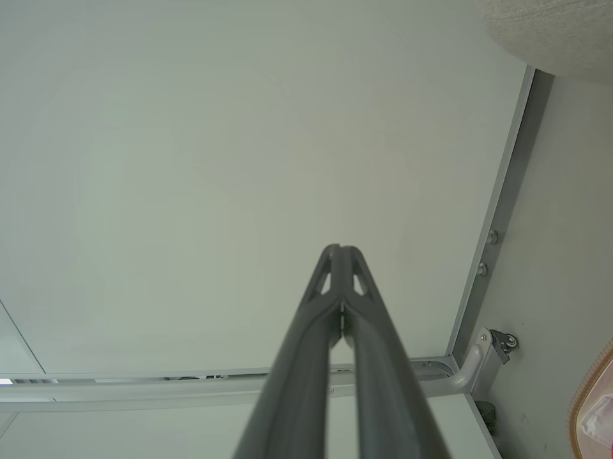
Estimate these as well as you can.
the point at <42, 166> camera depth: 62.0 cm
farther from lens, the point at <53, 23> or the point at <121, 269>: the point at <121, 269>
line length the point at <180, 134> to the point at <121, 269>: 35.1 cm
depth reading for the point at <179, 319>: 80.9 cm
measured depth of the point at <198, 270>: 73.9 cm
